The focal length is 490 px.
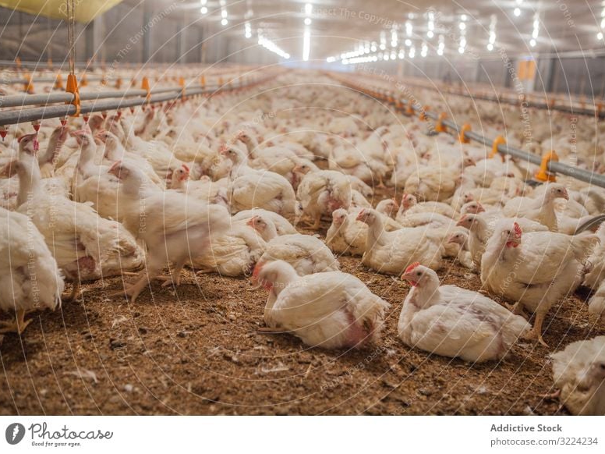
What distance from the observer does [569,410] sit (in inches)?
83.7

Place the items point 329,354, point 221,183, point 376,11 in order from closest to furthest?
1. point 329,354
2. point 221,183
3. point 376,11

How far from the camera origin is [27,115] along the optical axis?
8.41 ft

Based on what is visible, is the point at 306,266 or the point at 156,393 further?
the point at 306,266

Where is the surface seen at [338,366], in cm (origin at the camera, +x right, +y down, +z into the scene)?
(17, 65, 230)

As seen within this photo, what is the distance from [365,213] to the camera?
338 cm

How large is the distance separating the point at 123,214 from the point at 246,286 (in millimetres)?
846

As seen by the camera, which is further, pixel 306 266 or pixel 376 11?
pixel 376 11

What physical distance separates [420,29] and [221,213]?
1468cm

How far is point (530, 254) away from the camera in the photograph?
271cm

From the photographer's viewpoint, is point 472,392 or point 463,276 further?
point 463,276

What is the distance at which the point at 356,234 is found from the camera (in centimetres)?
364

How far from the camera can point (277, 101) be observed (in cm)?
1246

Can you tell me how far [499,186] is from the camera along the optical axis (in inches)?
188

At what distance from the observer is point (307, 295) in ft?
7.92

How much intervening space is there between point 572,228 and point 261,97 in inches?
401

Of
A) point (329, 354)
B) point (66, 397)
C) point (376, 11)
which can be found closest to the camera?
point (66, 397)

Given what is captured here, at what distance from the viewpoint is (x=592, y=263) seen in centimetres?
317

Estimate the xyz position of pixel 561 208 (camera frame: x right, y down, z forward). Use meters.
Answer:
(2.10, -0.15, 3.97)

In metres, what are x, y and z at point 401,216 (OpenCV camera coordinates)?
(0.86, -0.09, 4.22)

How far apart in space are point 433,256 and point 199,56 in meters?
20.6

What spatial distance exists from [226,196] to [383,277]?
1418 millimetres

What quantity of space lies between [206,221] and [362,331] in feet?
3.45
